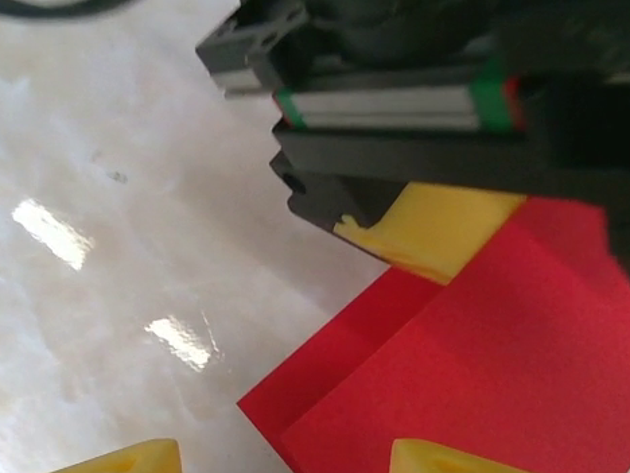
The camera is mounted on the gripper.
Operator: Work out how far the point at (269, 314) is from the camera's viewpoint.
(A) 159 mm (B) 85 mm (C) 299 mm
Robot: (A) 159 mm
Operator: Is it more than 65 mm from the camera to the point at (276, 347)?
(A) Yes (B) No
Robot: (A) Yes
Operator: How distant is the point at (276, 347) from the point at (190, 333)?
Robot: 26 mm
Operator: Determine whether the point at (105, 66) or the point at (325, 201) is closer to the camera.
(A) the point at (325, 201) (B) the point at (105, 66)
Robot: (A) the point at (325, 201)
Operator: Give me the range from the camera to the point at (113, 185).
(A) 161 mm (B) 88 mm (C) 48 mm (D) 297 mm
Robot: (A) 161 mm
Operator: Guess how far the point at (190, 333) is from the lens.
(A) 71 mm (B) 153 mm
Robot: (B) 153 mm
